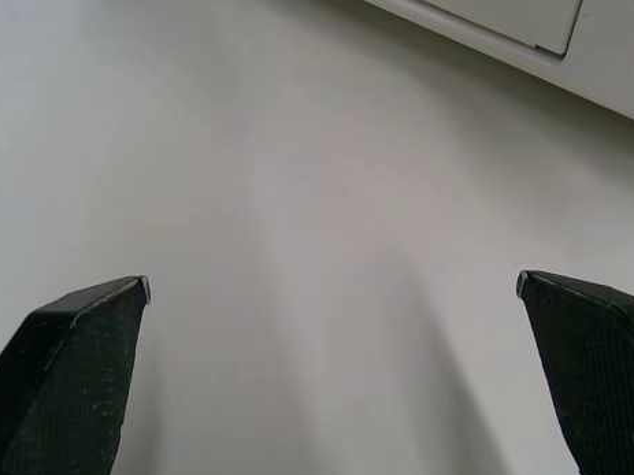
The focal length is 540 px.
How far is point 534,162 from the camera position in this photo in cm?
16.9

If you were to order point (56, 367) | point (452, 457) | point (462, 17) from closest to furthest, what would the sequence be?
point (56, 367) < point (452, 457) < point (462, 17)

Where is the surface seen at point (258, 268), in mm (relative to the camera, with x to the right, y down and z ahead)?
(-17, 9, 154)

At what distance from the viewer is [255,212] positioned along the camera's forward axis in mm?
167

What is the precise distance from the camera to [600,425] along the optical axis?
0.243ft

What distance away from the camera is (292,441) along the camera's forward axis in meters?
0.124

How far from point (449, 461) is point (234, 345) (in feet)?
0.195

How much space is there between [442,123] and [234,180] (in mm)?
72

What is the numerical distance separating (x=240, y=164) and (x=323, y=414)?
90mm

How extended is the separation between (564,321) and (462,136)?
105 mm

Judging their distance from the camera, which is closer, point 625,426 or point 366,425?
point 625,426

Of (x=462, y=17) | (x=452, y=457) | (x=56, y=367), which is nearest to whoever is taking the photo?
(x=56, y=367)

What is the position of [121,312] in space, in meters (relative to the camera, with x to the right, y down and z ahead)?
(-0.032, 0.012, 0.089)

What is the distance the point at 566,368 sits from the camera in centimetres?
8.5

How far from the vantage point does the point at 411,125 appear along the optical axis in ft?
0.608

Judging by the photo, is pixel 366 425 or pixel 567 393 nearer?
pixel 567 393

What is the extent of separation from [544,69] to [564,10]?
0.055ft

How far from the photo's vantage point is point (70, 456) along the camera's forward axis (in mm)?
67

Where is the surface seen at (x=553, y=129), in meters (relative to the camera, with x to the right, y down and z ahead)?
(0.076, -0.035, 0.175)

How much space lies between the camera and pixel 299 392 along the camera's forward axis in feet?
0.430

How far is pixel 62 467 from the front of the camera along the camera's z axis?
0.212 feet

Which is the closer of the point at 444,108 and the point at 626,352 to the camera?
the point at 626,352
